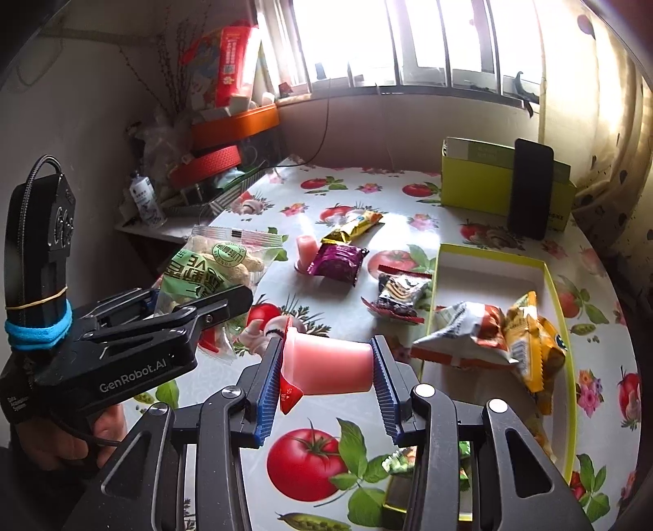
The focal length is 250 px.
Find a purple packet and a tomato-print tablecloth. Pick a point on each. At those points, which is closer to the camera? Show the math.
Purple packet: at (336, 263), depth ≈ 30.3 cm
Tomato-print tablecloth: at (309, 461), depth ≈ 16.7 cm
Comparison: 16.7 < 30.3
Closer to the camera: tomato-print tablecloth
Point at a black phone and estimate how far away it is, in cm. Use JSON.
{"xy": [530, 188], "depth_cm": 28.7}
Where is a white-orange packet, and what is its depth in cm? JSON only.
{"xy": [465, 331], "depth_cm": 16.4}
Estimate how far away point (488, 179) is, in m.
0.343
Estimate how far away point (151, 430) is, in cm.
5.2
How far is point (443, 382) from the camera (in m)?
0.193
